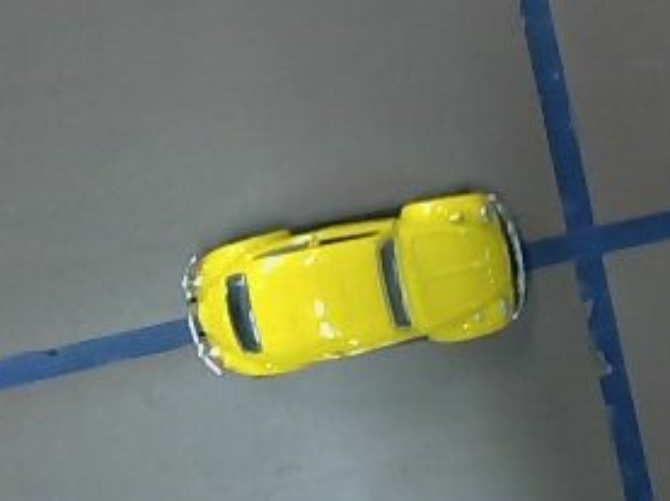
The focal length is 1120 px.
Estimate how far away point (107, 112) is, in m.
0.344
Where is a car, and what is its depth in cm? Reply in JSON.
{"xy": [281, 301], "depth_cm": 33.9}
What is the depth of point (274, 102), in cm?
34.2
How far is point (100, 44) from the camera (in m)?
0.342
